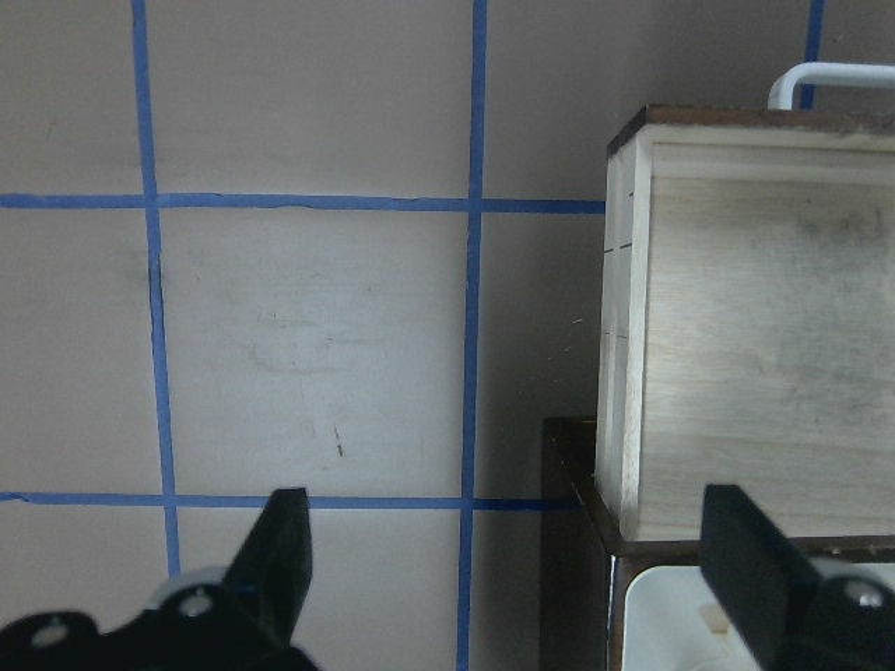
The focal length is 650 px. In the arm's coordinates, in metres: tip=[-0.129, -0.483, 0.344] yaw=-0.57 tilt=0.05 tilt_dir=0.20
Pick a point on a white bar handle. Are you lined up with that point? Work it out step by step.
White bar handle: at (808, 73)
Where the gripper would land: (469, 305)
Error right in the picture ≈ 0.177 m
Error up in the picture ≈ 0.137 m
Picture right, in the arm's axes = (cos(yaw), sin(yaw)) = (cos(-0.57), sin(-0.57)) = (0.842, -0.540)
Picture up, in the arm's axes = (-sin(yaw), cos(yaw)) = (0.540, 0.842)
Move = error right × picture right + error up × picture up = 0.177 × (0.842, -0.540) + 0.137 × (0.540, 0.842) = (0.223, 0.020) m
New position = tip + move = (-0.129, -0.483) + (0.223, 0.020) = (0.094, -0.463) m
Length of the move = √(0.223² + 0.020²) = 0.224 m
Lined up (within 0.02 m)? 0.224 ≥ 0.02, so no
